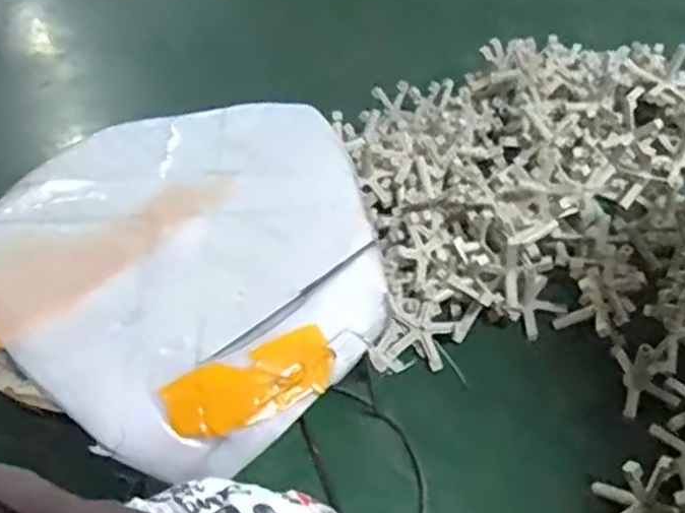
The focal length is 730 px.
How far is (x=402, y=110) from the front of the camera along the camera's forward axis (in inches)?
49.99

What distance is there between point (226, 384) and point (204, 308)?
6.4cm

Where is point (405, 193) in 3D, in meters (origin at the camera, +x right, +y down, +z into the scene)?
(0.092, -0.091, 1.072)

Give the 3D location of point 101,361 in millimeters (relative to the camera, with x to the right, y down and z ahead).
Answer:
(-153, 67, 476)

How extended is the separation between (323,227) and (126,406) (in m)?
0.18

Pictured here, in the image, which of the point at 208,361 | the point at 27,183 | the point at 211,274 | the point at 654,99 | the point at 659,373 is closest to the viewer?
the point at 208,361

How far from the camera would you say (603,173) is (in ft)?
3.50

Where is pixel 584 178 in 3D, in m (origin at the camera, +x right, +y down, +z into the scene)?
(0.356, -0.115, 1.066)

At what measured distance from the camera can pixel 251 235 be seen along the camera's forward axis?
52.0 cm

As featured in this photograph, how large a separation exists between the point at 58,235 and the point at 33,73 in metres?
1.20

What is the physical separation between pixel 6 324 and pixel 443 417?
1.911 ft

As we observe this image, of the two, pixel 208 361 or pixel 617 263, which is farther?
pixel 617 263

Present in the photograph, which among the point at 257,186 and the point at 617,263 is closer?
the point at 257,186

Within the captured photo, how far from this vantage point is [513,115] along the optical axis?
1.22 m

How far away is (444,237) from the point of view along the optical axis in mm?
1064

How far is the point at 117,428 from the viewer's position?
1.445 ft

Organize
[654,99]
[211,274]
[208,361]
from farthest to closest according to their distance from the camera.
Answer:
1. [654,99]
2. [211,274]
3. [208,361]

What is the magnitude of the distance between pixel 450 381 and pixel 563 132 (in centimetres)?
44.3

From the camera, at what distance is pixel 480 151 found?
1.19 meters

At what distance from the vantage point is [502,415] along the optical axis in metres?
0.92

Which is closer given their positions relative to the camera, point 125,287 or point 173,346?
point 173,346

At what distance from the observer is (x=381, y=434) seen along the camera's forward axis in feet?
2.95

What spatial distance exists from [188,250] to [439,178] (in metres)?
0.62
